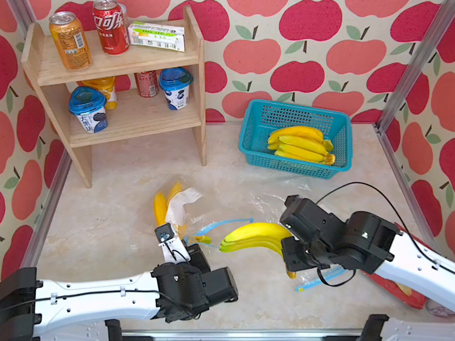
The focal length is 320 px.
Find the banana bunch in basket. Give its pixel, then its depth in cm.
(308, 144), 104.3 cm
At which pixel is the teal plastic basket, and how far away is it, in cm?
(296, 139), 104.5 cm
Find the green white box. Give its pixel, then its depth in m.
(145, 35), 0.783 m
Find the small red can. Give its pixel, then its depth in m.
(147, 83), 0.962 m
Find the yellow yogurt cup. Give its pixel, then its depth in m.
(106, 85), 0.906 m
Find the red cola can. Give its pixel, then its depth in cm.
(113, 33), 74.7 cm
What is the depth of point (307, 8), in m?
0.95
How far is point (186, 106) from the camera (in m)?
0.98
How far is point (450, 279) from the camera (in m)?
0.44
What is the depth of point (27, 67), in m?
0.70
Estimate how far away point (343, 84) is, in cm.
113.9
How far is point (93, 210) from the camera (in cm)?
100.6
